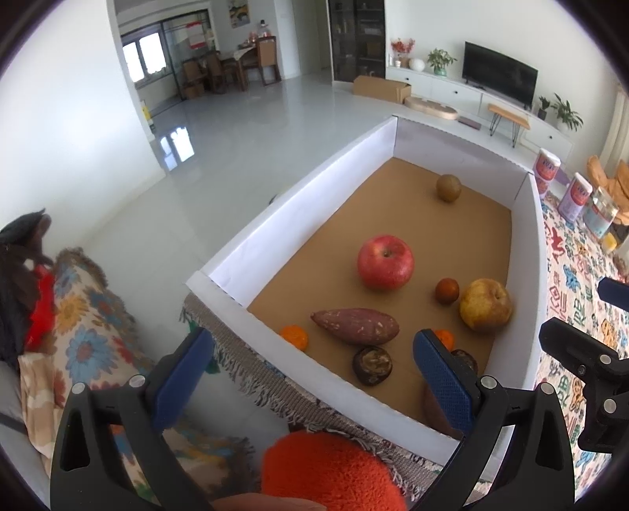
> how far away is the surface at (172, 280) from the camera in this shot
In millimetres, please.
1035 mm
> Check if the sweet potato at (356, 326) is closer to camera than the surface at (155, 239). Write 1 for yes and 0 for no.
1
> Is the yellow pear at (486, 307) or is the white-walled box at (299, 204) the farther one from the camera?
the white-walled box
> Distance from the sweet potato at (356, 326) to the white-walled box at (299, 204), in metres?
0.147 m
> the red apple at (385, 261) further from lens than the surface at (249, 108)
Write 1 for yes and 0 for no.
0
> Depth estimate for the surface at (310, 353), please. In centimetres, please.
23.8 cm
